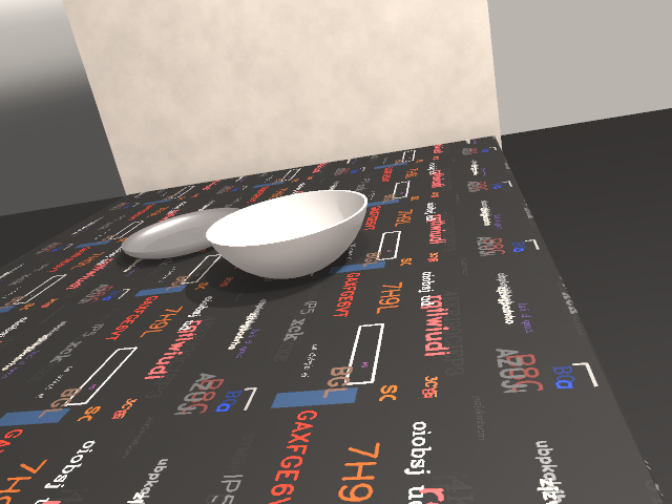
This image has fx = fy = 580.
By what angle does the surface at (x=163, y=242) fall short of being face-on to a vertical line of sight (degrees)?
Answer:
1 degree.
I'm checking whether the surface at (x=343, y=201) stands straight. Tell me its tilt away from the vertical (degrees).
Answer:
23 degrees.
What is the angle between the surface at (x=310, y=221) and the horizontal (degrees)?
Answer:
52 degrees.
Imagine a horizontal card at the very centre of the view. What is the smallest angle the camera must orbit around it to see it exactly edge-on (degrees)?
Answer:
20 degrees.
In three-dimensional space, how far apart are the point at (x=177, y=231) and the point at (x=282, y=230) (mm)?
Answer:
225 millimeters.
